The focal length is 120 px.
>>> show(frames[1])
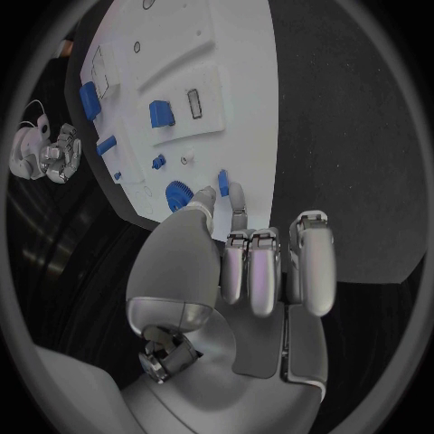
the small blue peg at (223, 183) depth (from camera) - 13.2 cm
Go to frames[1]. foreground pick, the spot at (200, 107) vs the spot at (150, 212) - The spot at (200, 107)
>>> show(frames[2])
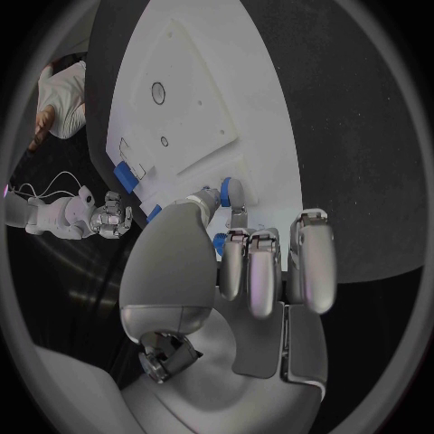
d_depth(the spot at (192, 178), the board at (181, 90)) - 7.5 cm
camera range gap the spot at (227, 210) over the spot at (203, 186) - 2.5 cm
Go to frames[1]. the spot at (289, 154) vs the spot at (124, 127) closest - The spot at (289, 154)
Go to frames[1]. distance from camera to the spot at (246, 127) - 10.4 cm
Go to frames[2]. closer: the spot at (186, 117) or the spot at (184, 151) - The spot at (186, 117)
